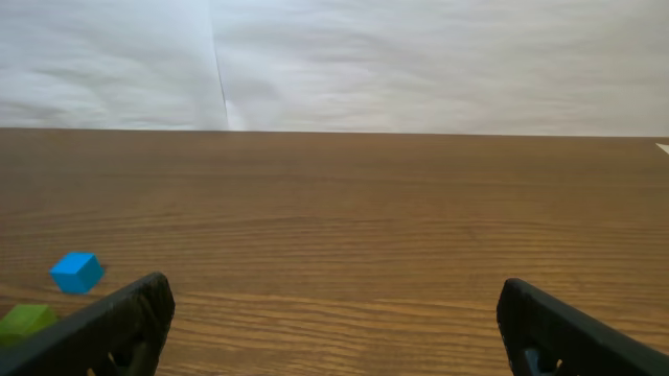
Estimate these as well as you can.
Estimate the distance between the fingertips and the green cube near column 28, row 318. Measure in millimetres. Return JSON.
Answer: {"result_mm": 298}
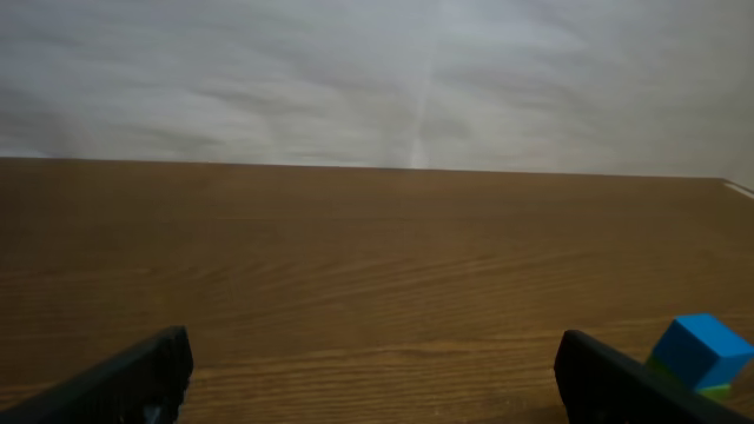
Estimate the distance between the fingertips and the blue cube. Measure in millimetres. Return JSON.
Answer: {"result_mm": 276}
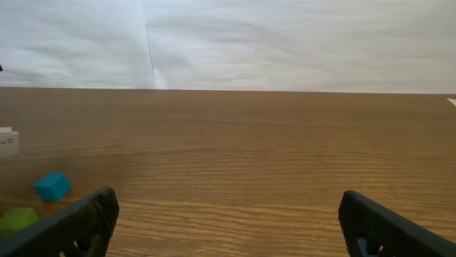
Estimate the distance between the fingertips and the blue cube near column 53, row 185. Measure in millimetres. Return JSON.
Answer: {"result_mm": 319}
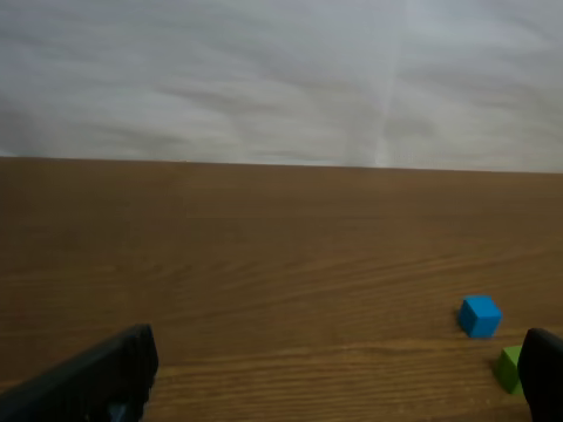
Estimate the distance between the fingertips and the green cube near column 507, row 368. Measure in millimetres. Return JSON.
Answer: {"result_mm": 268}
